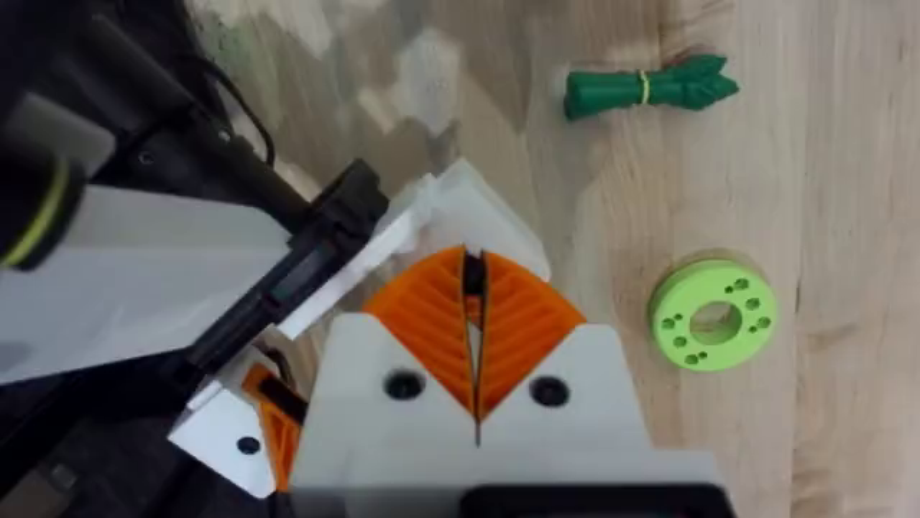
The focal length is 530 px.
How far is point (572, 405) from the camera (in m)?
0.130
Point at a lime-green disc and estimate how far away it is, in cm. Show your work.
Position in the image: (713, 301)
Edge pixels: (658, 342), (768, 286)
Size in pixels = √((768 − 658)² + (342 − 286)²) = 123 px
Real size ≈ 8.6 cm
Distance = focal length × real size / size in pixels = 530 × 8.6 / 123 = 37.1 cm
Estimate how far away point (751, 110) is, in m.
0.345
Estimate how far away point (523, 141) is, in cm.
35.7
